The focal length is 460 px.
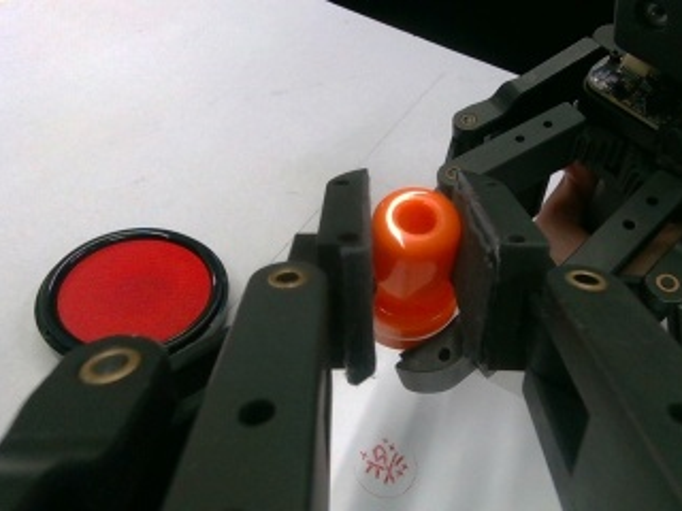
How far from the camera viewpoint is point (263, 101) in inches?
12.78

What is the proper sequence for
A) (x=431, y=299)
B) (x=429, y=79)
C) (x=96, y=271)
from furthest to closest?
1. (x=429, y=79)
2. (x=96, y=271)
3. (x=431, y=299)

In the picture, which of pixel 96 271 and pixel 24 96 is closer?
pixel 96 271

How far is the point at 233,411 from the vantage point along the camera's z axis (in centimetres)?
5.3

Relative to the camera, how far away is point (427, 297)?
0.337ft

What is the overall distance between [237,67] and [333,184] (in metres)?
0.29

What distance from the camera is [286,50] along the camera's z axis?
385 millimetres

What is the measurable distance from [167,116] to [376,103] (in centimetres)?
14.8

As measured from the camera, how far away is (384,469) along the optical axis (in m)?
0.17

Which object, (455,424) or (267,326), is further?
(455,424)

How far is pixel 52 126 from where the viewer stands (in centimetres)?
26.9

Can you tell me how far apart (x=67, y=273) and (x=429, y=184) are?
199 mm

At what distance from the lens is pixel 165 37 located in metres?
0.36

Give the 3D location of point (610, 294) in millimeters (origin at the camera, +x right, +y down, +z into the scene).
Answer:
(42, 6, 69)

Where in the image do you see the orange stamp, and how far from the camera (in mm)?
(414, 265), 97 mm

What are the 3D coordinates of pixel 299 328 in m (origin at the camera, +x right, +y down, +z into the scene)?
(-0.006, 0.010, 0.065)

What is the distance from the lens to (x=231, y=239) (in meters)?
0.23

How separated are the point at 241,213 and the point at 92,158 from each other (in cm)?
8.7
